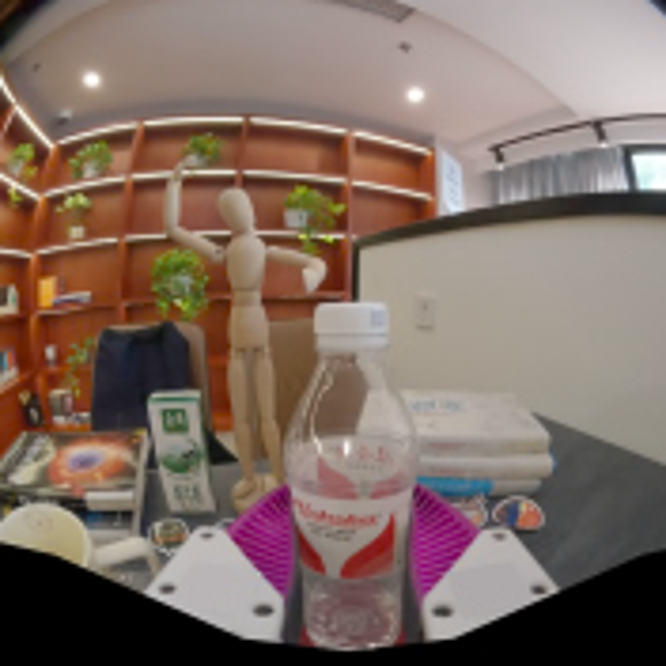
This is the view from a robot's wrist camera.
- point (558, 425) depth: 0.49 m
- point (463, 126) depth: 2.21 m
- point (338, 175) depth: 2.25 m
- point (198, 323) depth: 2.18 m
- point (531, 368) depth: 0.58 m
